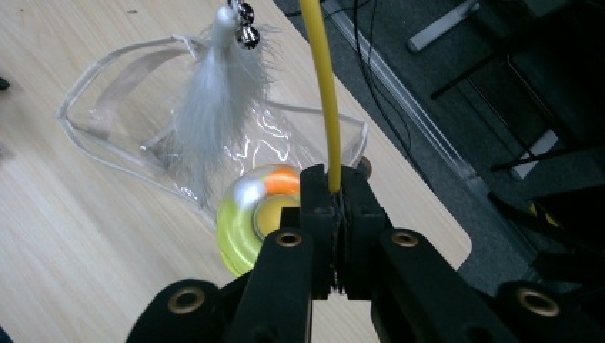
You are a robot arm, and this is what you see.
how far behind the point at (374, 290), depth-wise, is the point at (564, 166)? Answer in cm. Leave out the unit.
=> 141.6
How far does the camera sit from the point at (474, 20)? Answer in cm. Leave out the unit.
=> 155.8
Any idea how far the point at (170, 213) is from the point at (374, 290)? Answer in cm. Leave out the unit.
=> 43.6
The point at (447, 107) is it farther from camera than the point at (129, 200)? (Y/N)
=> Y
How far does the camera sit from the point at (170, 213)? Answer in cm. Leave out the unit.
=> 45.6
